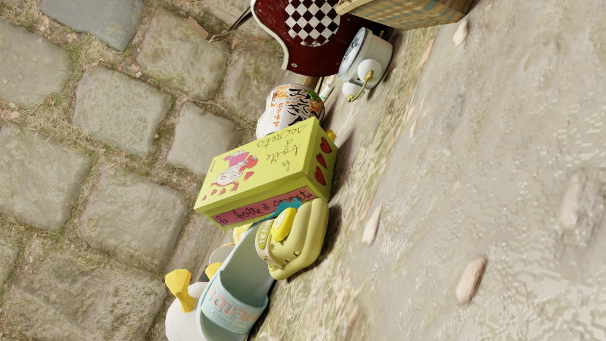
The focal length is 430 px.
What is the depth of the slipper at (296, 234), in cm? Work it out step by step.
Edge pixels: (256, 252), (328, 210)
Actual size parallel to the image plane ≈ 11.9 cm
Size in pixels = √((328 − 256)² + (252 − 210)²) = 83 px
Distance = focal length × actual size / size in pixels = 430 × 11.9 / 83 = 61.7 cm
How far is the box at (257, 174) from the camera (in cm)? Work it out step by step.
Edge pixels: (197, 197), (336, 158)
Actual size parallel to the image plane ≈ 23.2 cm
Size in pixels = √((336 − 197)² + (197 − 158)²) = 144 px
Distance = focal length × actual size / size in pixels = 430 × 23.2 / 144 = 69.3 cm
